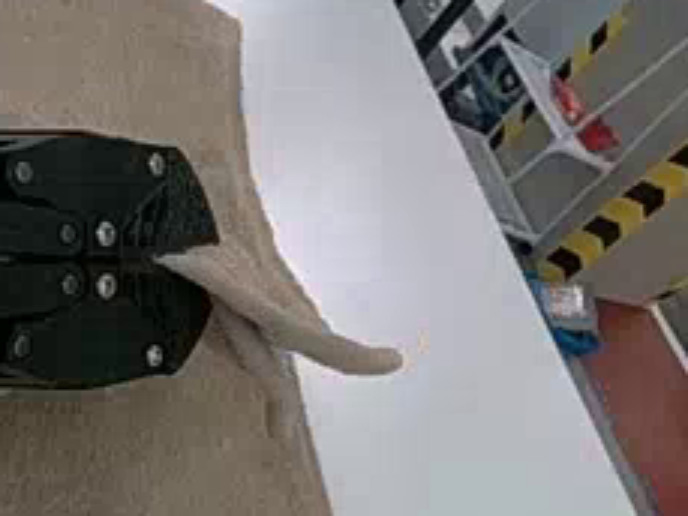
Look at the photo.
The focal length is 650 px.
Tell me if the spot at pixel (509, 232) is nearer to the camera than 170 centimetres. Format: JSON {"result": false}
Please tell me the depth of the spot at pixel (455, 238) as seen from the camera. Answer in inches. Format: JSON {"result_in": 20}
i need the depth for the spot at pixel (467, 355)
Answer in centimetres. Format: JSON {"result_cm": 43}
